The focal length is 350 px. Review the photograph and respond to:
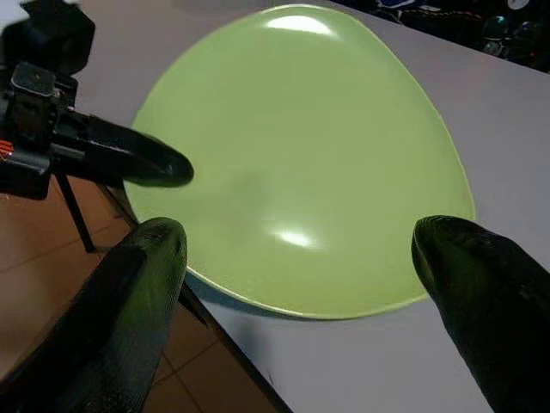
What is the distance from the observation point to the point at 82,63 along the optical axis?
0.202 m

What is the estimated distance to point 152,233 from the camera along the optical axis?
3.40 inches

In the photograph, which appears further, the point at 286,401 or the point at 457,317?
the point at 286,401

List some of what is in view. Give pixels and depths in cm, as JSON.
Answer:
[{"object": "plate", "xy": [302, 155], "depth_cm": 24.5}]

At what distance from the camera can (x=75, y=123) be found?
175mm

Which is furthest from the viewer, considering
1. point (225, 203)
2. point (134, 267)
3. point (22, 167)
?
point (225, 203)

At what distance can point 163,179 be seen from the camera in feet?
0.668

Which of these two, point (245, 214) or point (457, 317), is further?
point (245, 214)

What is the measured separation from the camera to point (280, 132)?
0.809ft

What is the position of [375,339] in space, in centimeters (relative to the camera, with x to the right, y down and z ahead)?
(5.9, 7.8, 19.8)

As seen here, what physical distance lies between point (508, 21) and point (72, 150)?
0.973 m

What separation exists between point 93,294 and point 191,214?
146 millimetres

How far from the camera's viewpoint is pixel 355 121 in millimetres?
260

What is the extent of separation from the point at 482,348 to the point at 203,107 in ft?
0.686

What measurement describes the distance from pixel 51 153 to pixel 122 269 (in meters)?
0.128

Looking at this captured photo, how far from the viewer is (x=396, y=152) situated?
255mm

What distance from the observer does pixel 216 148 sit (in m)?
0.233

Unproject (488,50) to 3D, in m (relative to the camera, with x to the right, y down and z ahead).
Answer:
(0.501, -0.356, 0.802)
